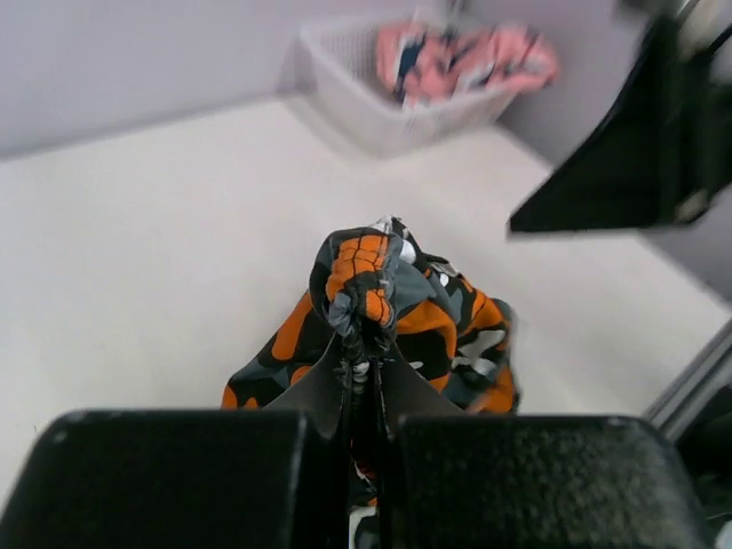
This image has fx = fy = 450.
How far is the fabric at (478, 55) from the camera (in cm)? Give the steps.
Physical size ~ 28.6 cm
Endpoints: (376, 67), (551, 47)
Size in the image = sqrt((551 - 376)**2 + (67 - 47)**2) = 176 px
Depth = focal length * physical size / size in the image = 450 * 28.6 / 176 = 73.1 cm
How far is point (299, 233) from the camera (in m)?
0.58
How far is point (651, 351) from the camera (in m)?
0.56
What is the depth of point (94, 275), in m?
0.49
